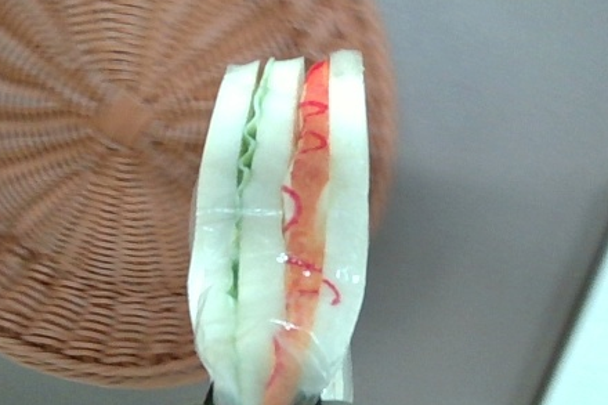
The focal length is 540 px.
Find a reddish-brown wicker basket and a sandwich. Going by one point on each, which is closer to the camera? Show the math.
Reddish-brown wicker basket: pixel (47, 129), depth ≈ 31.4 cm
Sandwich: pixel (278, 266), depth ≈ 13.1 cm
Depths: 13.1 < 31.4
Closer to the camera: sandwich
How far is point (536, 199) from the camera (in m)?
0.321
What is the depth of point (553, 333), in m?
0.341
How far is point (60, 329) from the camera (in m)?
0.314
